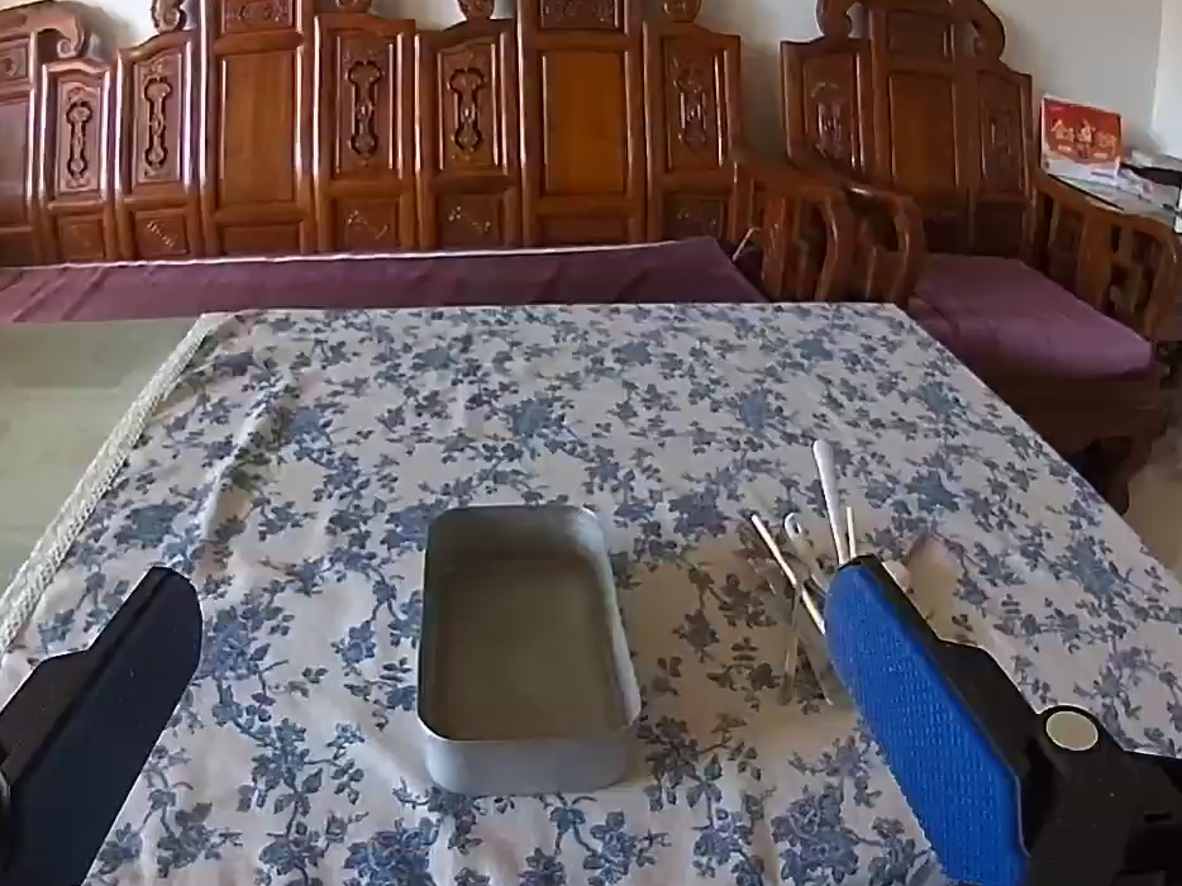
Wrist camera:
[request] For a two-finger grasp, how wide is the metal tray?
a) 232 millimetres
b) 397 millimetres
c) 135 millimetres
[reply] c) 135 millimetres
[request] please estimate depth for the metal tray
a) 465 millimetres
b) 742 millimetres
c) 291 millimetres
[reply] a) 465 millimetres
